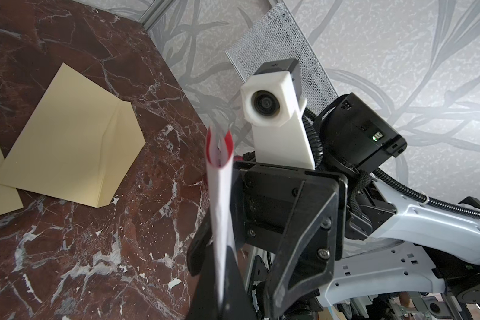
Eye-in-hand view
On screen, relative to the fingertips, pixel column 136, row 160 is higher.
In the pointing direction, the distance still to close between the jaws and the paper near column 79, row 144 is 0.214 m.
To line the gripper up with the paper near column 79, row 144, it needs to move 0.218 m to the left.
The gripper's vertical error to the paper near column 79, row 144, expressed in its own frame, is 0.057 m down.
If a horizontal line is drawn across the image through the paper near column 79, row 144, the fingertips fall below it.
